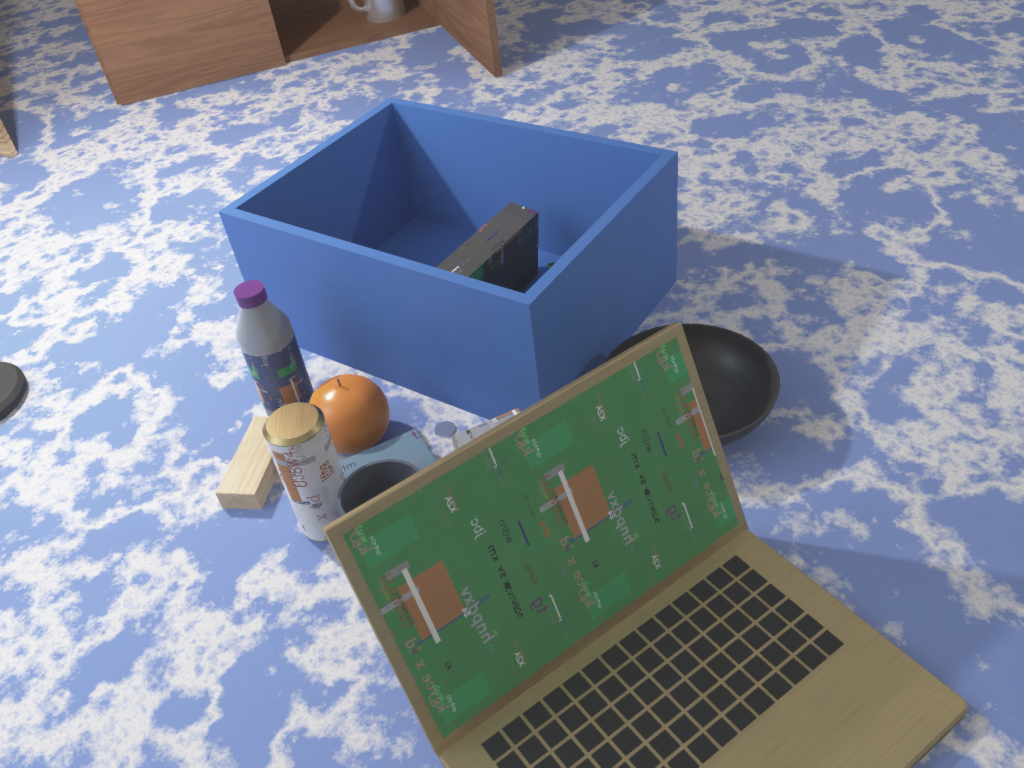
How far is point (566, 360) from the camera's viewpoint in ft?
2.942

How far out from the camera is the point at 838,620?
28.05 inches

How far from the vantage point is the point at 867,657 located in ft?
2.252

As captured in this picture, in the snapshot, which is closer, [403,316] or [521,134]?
[403,316]

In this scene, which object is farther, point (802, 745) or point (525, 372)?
point (525, 372)

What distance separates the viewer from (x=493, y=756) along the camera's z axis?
659 mm

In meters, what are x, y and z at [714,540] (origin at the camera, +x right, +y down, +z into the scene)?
(0.171, 0.132, 0.771)

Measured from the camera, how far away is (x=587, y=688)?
0.691 meters

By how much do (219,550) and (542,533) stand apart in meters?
0.341

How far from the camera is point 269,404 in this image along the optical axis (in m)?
0.961

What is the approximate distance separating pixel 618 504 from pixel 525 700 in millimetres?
165

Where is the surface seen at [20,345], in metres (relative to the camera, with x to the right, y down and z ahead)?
(-0.614, -0.048, 1.137)

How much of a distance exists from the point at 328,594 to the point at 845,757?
0.433 metres

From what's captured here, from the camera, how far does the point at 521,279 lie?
3.573ft

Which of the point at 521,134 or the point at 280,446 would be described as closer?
the point at 280,446

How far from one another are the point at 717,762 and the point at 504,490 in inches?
9.51

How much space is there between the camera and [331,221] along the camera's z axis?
3.680ft
